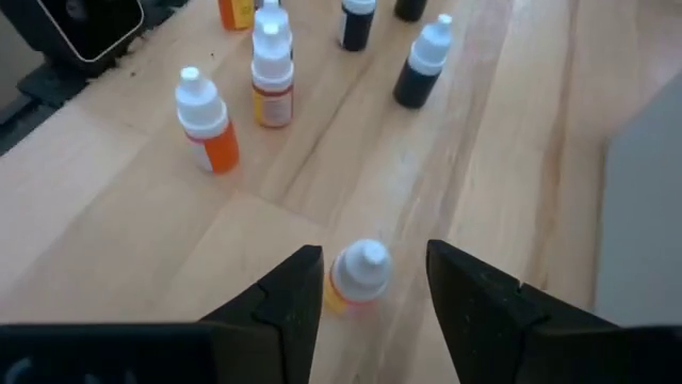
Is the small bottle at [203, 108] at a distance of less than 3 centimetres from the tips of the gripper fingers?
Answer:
no
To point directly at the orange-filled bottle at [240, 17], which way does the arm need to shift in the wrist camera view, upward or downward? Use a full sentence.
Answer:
Per the wrist feed, pointing the jaws at the orange-filled bottle at [240, 17] needs a move up.
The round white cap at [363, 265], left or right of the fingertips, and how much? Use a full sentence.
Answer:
The side offset from the fingertips to the round white cap at [363, 265] works out to 0.5 centimetres left.
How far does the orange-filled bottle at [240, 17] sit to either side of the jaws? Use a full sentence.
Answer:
The left/right gap between the gripper fingers and the orange-filled bottle at [240, 17] measures 6.8 centimetres left.
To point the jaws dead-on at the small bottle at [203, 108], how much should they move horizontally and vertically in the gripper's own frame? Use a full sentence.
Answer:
It's 6.0 centimetres left and 4.0 centimetres up in the gripper's frame.
